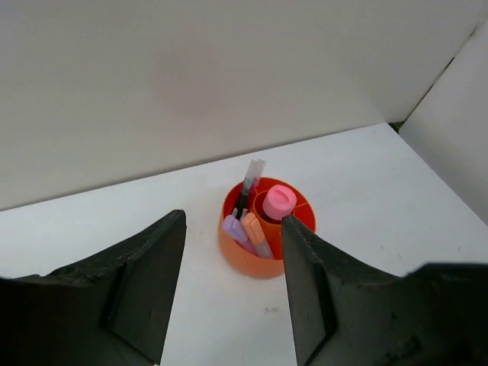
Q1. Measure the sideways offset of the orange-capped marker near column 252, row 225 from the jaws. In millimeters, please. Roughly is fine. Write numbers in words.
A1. sixteen millimetres right

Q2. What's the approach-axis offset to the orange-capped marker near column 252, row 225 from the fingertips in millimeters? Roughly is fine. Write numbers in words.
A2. one hundred thirty-seven millimetres

